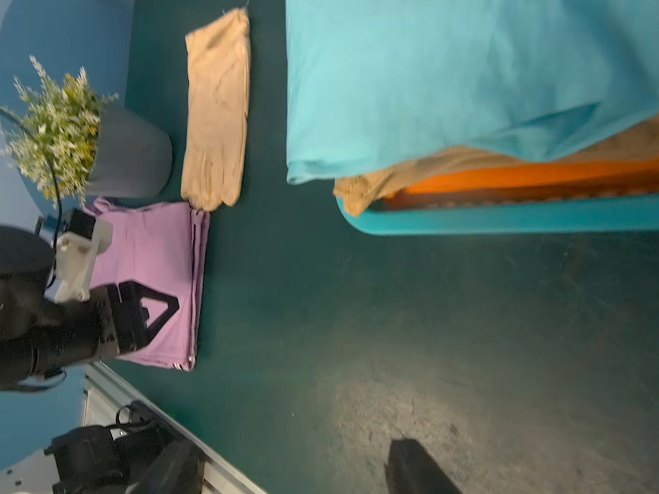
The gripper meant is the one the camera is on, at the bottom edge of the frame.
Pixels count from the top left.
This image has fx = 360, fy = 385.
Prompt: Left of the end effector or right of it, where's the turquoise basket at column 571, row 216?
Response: right

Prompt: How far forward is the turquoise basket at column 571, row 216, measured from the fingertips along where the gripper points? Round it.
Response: approximately 0.10 m

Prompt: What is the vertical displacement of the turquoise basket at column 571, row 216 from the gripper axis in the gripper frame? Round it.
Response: up 0.03 m

